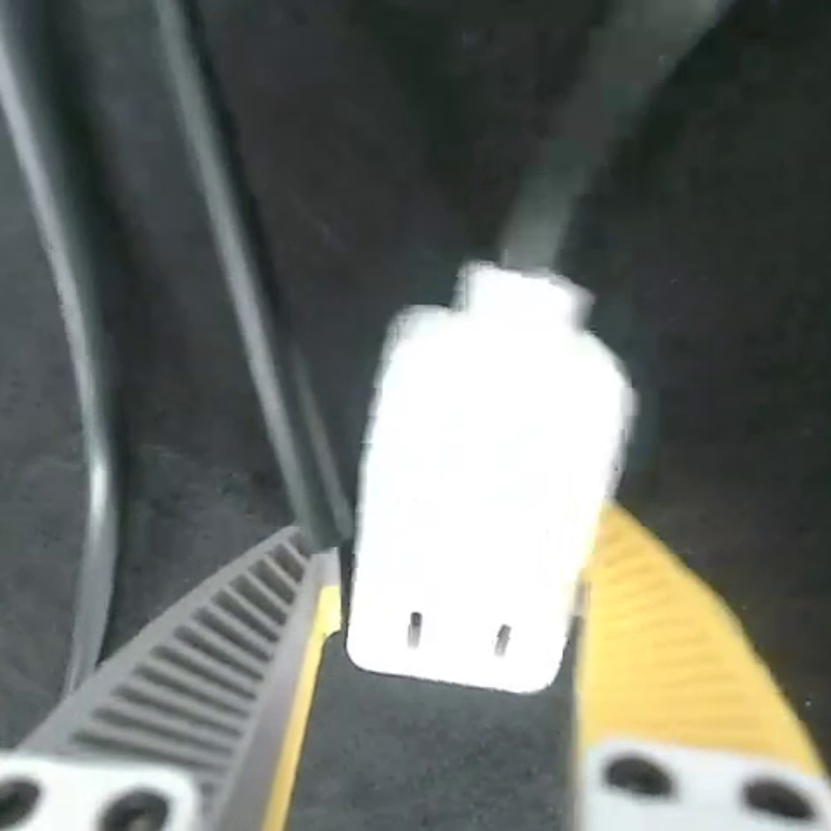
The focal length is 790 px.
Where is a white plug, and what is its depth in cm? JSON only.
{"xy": [487, 470], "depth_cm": 9.1}
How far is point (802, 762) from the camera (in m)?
0.072
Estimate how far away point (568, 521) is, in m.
0.093
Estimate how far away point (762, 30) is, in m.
0.093
